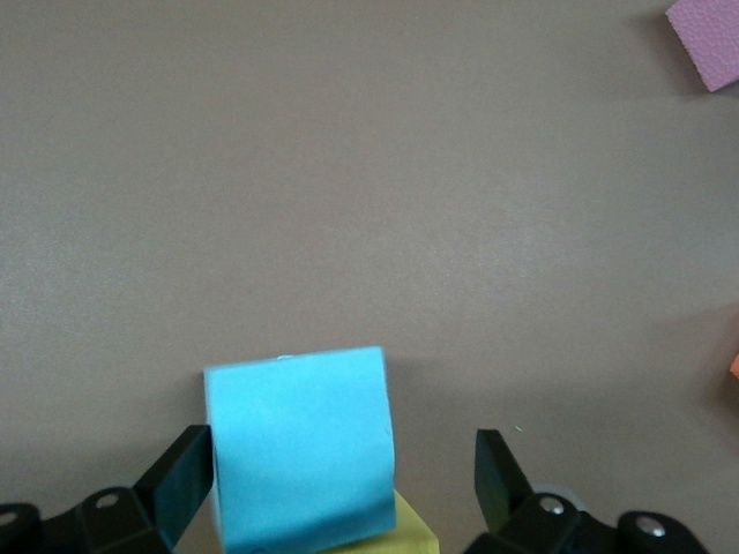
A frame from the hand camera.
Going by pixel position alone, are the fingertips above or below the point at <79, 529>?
above

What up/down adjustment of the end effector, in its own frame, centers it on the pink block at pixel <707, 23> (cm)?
up by 20.6

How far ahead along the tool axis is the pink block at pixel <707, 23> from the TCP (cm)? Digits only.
11.9

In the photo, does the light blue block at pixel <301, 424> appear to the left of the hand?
yes

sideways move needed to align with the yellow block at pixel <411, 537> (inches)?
right by 0.9

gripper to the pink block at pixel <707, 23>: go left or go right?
right

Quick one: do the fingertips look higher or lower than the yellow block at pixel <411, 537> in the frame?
higher

